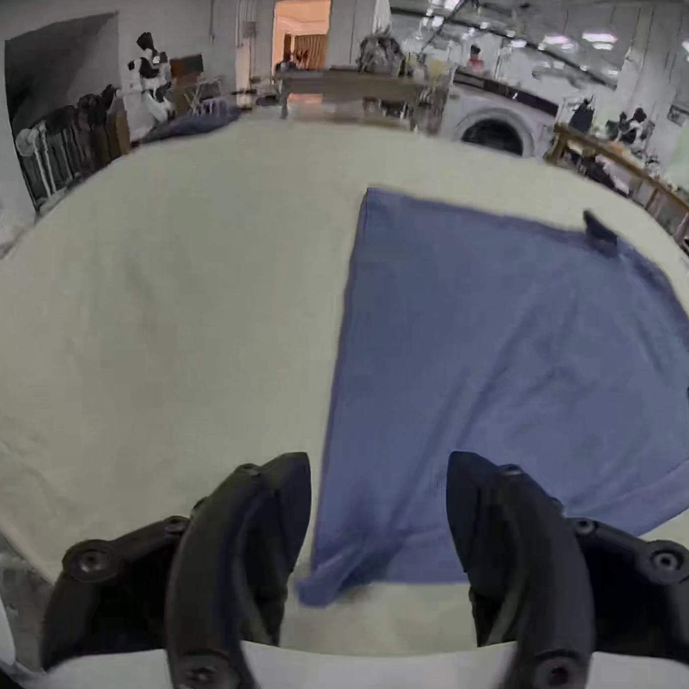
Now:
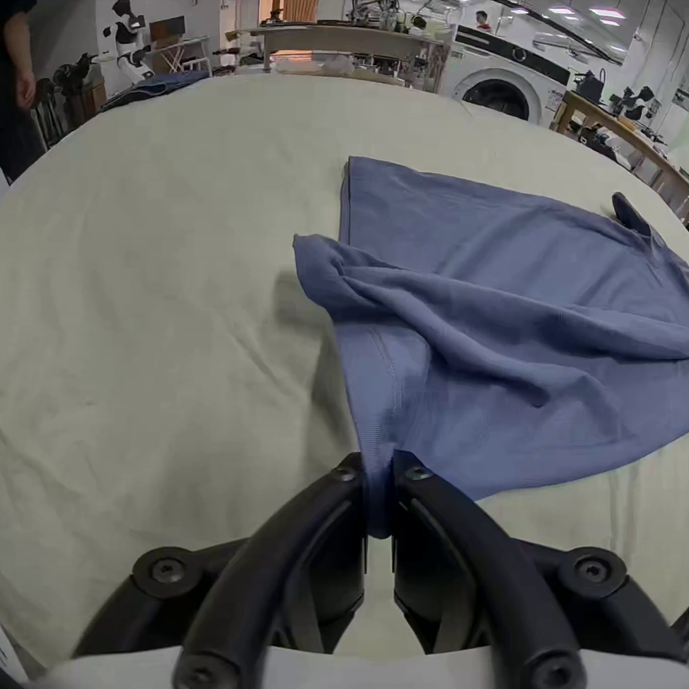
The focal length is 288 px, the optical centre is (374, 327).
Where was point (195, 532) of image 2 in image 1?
[256, 410]
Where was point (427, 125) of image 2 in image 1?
[425, 165]
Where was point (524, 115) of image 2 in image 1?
[519, 150]
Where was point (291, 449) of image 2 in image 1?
[328, 357]
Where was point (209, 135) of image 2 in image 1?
[253, 172]
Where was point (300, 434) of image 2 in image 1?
[333, 349]
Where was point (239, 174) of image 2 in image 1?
[284, 202]
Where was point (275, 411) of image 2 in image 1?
[318, 336]
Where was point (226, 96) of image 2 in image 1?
[259, 139]
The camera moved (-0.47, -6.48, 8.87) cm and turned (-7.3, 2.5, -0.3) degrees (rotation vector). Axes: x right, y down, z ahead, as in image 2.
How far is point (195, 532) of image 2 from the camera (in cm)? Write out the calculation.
Same point in image 1: (256, 410)
Lens distortion: too large to triangulate
Estimated depth ≈ 9.7 cm
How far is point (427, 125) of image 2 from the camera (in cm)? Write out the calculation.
Same point in image 1: (425, 165)
Lens distortion: too large to triangulate
Estimated depth ≈ 40.4 cm
